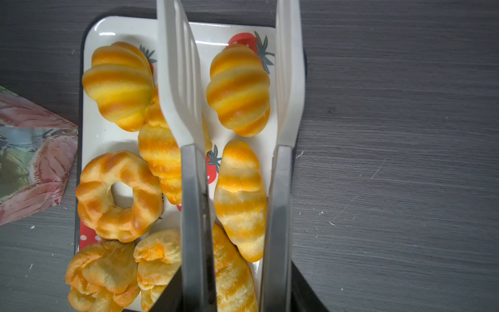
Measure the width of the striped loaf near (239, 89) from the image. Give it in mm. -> 63 mm
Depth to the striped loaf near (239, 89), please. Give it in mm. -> 163 mm
